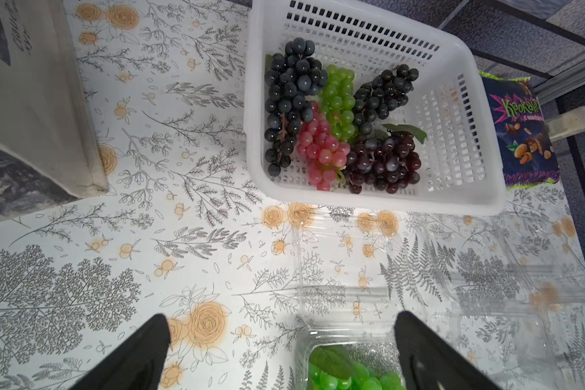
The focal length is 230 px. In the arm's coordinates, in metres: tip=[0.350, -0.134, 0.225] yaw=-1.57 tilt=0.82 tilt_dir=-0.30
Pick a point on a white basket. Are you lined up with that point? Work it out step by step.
White basket: at (364, 39)
Where the gripper would land if it went straight down: (228, 286)
Error right in the picture: about 0.171 m
Error up in the picture: about 0.324 m
Picture right, in the arm's axes = (cos(yaw), sin(yaw)) = (cos(-1.57), sin(-1.57)) = (0.001, -1.000)
Picture up, in the arm's axes = (-sin(yaw), cos(yaw)) = (1.000, 0.001)
Move = error right * picture right + error up * picture up = 0.171 * (0.001, -1.000) + 0.324 * (1.000, 0.001) = (0.324, -0.171) m
Target = tip + move = (0.350, -0.134) + (0.324, -0.171) = (0.674, -0.305) m
Distance to move = sqrt(0.324^2 + (-0.171)^2) = 0.366 m
Lined up (within 0.02 m)? 0.366 >= 0.02, so no
